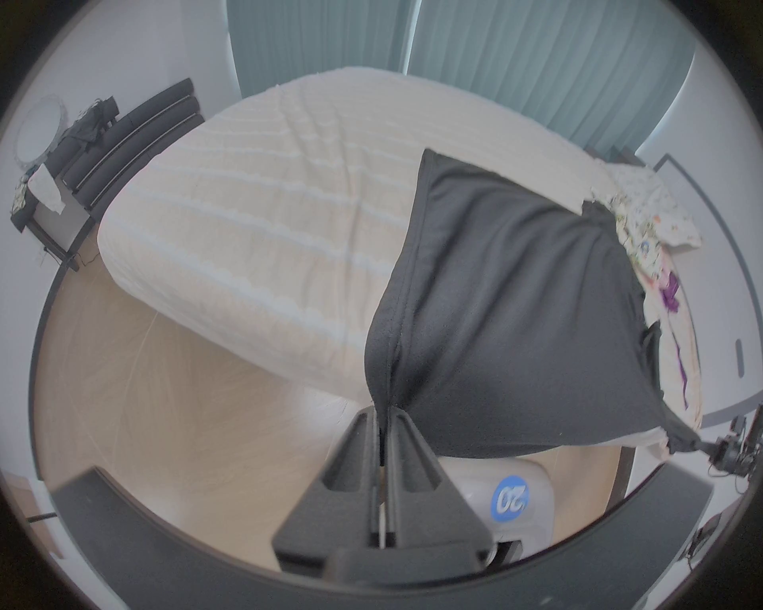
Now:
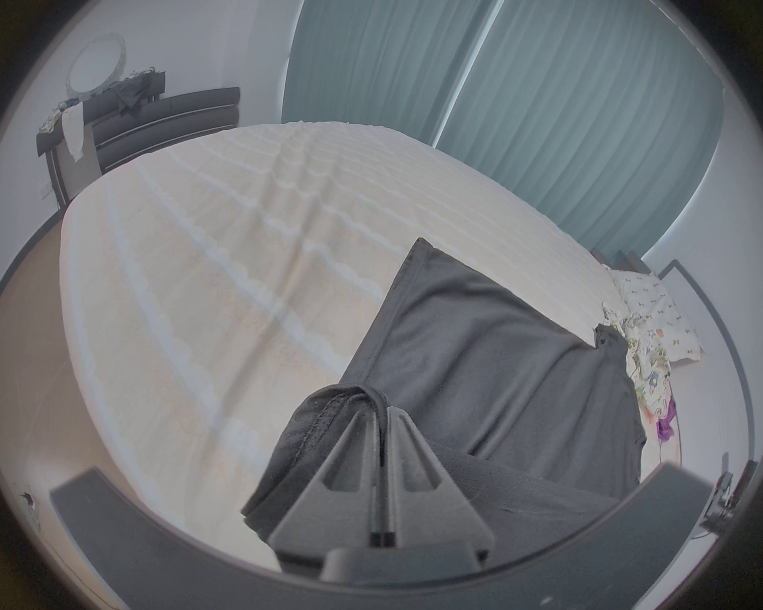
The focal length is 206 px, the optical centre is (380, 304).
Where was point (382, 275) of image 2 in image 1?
[406, 177]
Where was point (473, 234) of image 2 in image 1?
[461, 142]
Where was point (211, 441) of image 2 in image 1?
[345, 271]
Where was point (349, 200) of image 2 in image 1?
[361, 136]
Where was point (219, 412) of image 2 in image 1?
[344, 255]
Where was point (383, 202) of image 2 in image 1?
[386, 133]
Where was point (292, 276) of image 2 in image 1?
[352, 186]
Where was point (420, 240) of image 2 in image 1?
[426, 150]
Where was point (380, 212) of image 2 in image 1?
[387, 140]
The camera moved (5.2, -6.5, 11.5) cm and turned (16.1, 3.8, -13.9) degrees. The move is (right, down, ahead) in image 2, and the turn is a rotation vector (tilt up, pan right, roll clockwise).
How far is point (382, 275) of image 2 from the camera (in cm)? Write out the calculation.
In image 1: (406, 177)
Lens distortion: too large to triangulate
Depth ≈ 20.9 cm
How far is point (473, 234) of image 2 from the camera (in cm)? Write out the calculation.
In image 1: (461, 142)
Lens distortion: too large to triangulate
Depth ≈ 34.7 cm
